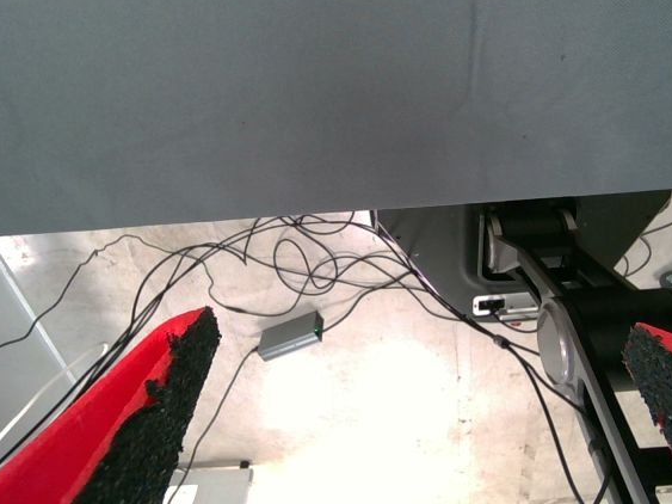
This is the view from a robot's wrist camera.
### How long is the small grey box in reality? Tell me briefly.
Looks like 0.7 feet.

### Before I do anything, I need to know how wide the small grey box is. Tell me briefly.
Looks like 0.3 feet.

